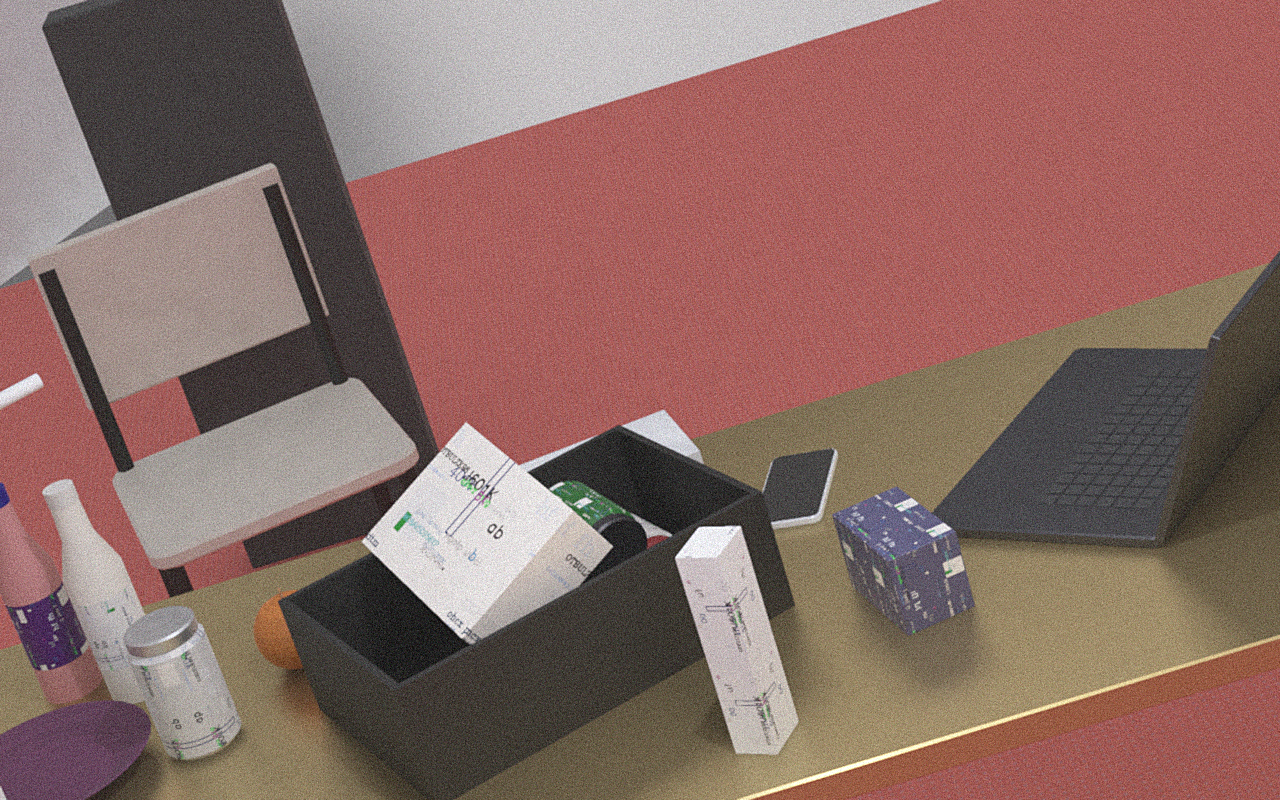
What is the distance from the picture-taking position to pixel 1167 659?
6.668 feet

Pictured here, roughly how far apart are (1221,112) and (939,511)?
11.063ft

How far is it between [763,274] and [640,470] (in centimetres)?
296.9

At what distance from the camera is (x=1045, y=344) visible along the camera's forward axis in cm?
263.3

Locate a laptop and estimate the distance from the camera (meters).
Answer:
(1125, 437), 2.368 meters

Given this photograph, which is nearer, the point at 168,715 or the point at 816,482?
the point at 168,715

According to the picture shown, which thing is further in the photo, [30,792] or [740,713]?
[30,792]

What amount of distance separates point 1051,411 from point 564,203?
3779mm

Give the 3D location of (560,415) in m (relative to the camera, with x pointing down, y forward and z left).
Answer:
(0.031, 4.997, 0.158)

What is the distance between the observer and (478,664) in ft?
6.98

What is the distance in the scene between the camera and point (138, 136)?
4404 mm

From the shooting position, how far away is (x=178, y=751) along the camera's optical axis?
2.33 m

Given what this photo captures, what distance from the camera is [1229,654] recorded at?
2.02 metres

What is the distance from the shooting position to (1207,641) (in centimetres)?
204.0

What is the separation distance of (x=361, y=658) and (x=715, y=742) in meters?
0.31

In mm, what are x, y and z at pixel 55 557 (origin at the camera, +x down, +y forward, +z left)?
(318, 5062, 1179)

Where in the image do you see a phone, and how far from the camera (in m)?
(799, 487), 2.475 m

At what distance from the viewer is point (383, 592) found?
235.4cm

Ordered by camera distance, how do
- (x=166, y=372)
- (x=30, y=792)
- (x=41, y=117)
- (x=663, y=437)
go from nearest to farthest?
(x=30, y=792) < (x=663, y=437) < (x=166, y=372) < (x=41, y=117)
